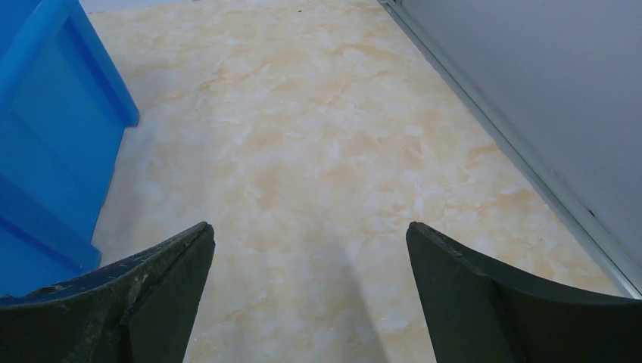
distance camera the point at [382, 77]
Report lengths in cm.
34.3 centimeters
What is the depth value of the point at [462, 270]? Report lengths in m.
0.096 meters
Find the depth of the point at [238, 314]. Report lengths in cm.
20.4 centimeters
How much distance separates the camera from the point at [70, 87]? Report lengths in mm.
211 millimeters
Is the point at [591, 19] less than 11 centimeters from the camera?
no
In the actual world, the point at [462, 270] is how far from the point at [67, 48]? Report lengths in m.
0.260 meters
